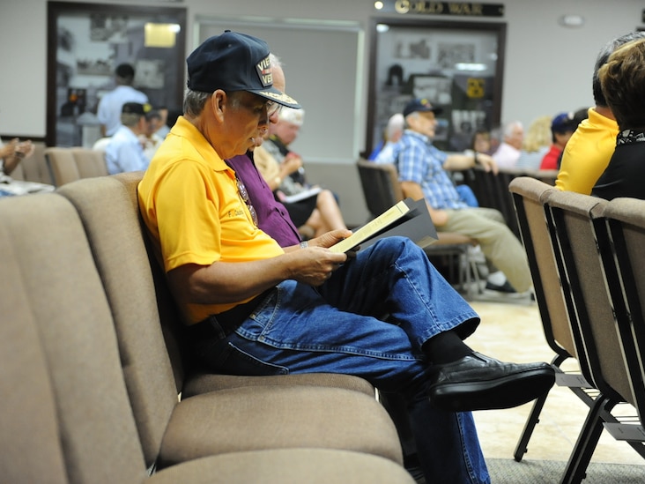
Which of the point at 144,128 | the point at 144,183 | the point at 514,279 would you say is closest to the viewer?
the point at 144,183

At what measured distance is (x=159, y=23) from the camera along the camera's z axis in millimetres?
9028

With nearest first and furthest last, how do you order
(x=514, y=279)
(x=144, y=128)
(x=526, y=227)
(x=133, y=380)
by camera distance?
(x=133, y=380) < (x=526, y=227) < (x=514, y=279) < (x=144, y=128)

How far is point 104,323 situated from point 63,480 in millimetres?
277

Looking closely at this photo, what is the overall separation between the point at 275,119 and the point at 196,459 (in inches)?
48.1

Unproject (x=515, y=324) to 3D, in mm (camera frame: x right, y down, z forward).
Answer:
(1135, 488, 4887)

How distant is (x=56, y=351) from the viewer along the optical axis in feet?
3.61

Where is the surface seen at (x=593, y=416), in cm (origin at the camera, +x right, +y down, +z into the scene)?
(65, 42, 199)

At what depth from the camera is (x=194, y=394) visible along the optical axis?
6.03 ft

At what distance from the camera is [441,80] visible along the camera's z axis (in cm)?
921

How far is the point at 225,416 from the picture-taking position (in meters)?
1.61

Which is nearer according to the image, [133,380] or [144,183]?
[133,380]

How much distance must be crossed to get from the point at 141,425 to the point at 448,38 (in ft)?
27.2

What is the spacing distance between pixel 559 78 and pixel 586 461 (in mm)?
7844

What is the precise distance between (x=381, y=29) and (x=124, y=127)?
3618mm

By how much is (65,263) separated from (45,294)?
95 millimetres

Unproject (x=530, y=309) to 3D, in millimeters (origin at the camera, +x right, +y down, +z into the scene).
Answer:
(1362, 443, 5416)

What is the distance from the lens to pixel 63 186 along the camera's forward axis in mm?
1429

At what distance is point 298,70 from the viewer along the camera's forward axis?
29.9 feet

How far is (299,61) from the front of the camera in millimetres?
9127

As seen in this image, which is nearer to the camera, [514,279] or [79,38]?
[514,279]

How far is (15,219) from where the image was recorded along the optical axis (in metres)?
1.06

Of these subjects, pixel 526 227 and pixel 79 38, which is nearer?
pixel 526 227
